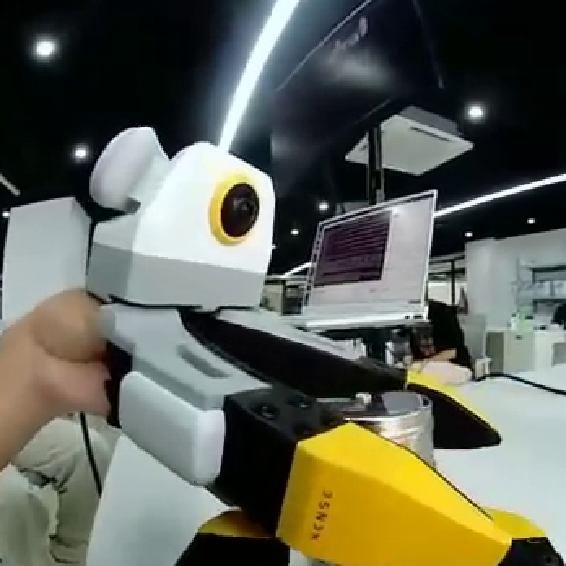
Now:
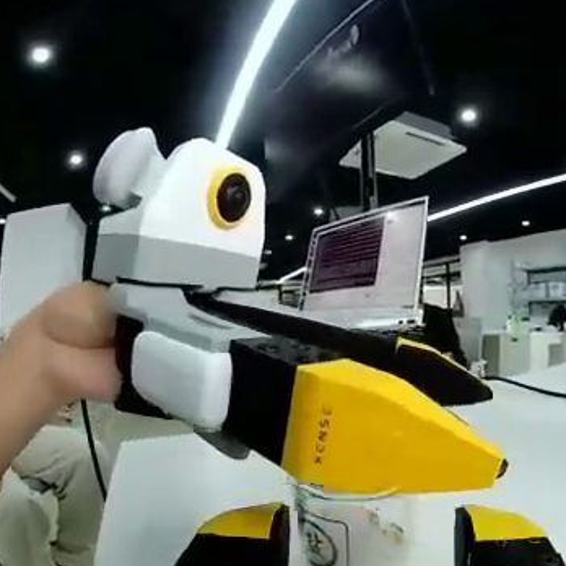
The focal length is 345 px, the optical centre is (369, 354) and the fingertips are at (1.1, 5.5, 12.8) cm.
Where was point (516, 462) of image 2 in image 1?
[520, 464]
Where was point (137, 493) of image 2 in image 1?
[133, 488]
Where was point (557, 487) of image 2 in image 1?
[565, 487]
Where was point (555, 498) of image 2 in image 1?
[559, 497]
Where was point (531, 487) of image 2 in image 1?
[535, 486]
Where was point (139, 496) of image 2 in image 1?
[135, 491]
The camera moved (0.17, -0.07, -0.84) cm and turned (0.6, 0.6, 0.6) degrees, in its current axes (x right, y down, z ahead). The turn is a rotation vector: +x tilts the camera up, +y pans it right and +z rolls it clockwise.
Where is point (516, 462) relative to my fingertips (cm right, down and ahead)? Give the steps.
In image 1: (520, 464)
Lens distortion: too large to triangulate
Depth: about 26.2 cm
Right of the camera: about 12.4 cm
Down from the camera: about 9.2 cm
Offset = (right, down, depth) - fingertips = (12.4, 9.2, 26.2) - (1.1, 5.5, 12.8) = (11.3, 3.7, 13.4) cm
Would the fingertips close on that exact spot? no
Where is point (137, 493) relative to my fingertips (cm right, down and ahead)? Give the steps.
In image 1: (133, 488)
Lens distortion: too large to triangulate
Depth: about 20.2 cm
Right of the camera: about -17.6 cm
Down from the camera: about 10.6 cm
Offset = (right, down, depth) - fingertips = (-17.6, 10.6, 20.2) - (1.1, 5.5, 12.8) = (-18.7, 5.1, 7.4) cm
Would the fingertips close on that exact spot? no
